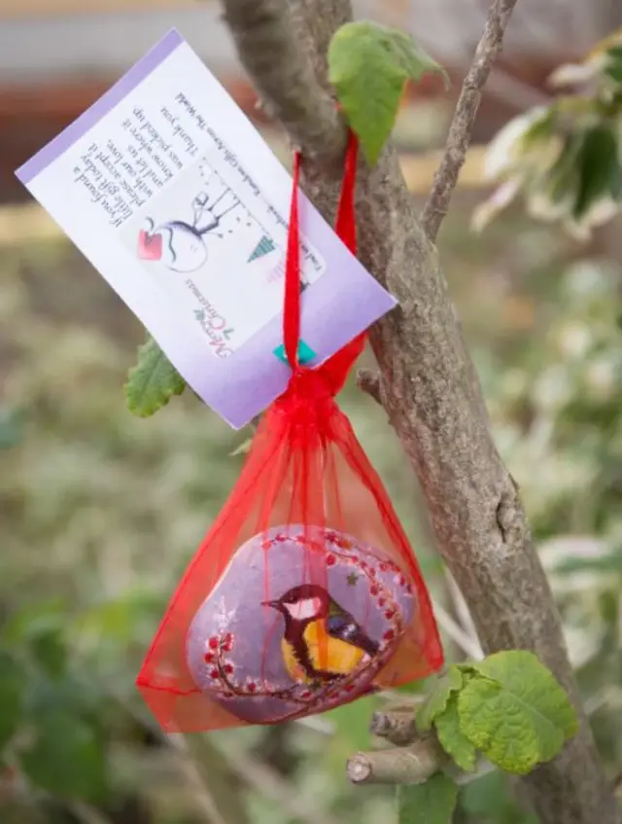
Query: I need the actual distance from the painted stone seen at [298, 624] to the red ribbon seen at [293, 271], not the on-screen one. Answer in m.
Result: 0.102
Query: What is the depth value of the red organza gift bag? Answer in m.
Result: 0.390
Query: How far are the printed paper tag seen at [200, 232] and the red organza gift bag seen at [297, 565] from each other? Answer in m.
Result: 0.101
